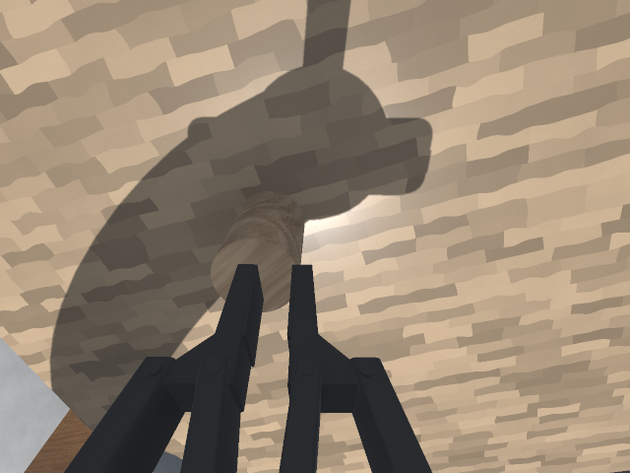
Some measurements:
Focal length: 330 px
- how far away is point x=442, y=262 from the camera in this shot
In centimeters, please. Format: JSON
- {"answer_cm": 19.1}
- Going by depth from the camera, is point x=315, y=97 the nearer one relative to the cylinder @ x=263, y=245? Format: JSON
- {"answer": false}
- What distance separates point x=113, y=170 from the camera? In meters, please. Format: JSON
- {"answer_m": 0.169}
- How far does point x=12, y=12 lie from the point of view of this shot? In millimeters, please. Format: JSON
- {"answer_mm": 138}
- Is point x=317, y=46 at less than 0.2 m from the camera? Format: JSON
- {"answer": true}
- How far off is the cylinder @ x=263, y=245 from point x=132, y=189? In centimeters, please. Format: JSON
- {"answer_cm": 9.4}
